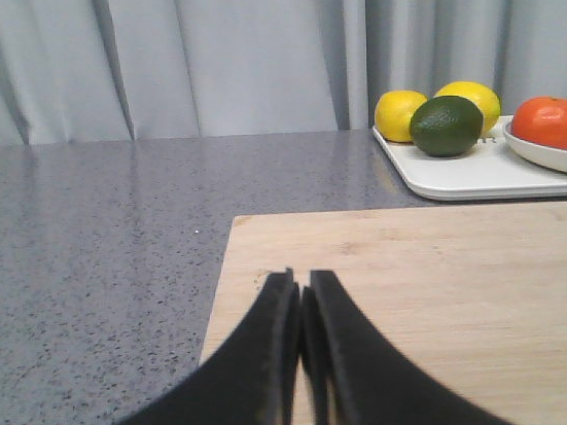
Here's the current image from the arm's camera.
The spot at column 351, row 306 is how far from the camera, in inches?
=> ~4.0 in
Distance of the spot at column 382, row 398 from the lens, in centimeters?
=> ~6.8 cm
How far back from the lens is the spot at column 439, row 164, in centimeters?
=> ~52.1 cm
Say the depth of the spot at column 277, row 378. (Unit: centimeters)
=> ~7.7 cm
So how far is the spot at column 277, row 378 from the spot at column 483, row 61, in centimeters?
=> ~69.3 cm
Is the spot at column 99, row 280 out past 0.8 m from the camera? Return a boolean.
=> False
